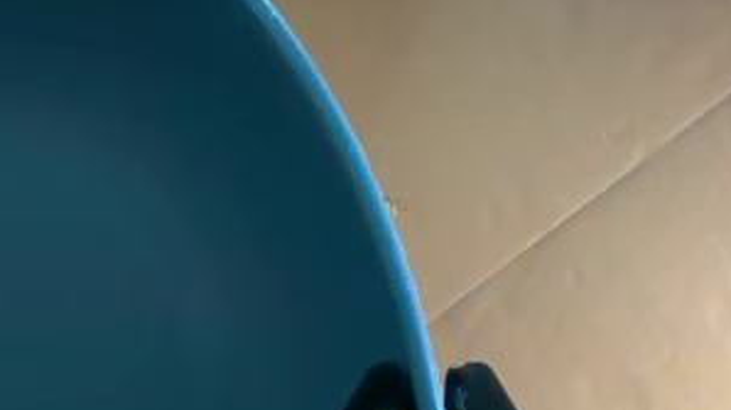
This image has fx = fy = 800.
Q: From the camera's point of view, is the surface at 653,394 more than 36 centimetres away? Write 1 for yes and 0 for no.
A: 1
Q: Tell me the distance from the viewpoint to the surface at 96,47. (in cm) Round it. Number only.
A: 13
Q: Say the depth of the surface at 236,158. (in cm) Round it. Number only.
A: 12
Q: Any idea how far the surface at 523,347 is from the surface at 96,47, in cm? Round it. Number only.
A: 68
